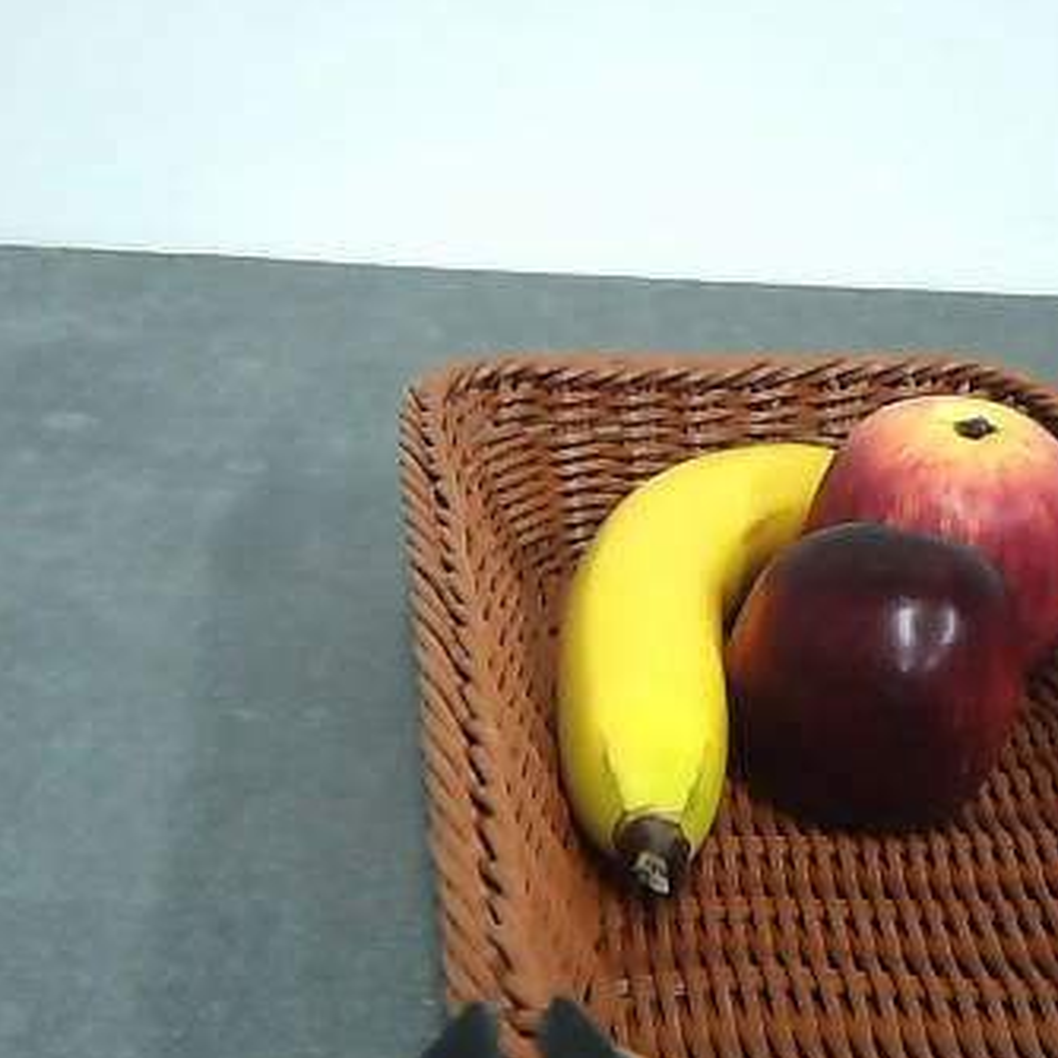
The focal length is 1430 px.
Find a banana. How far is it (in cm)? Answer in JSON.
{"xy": [682, 546], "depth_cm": 34.7}
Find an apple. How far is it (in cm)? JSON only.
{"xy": [872, 673], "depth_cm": 29.6}
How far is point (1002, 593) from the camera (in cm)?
30.7
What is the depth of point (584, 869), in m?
0.29
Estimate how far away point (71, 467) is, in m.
0.48
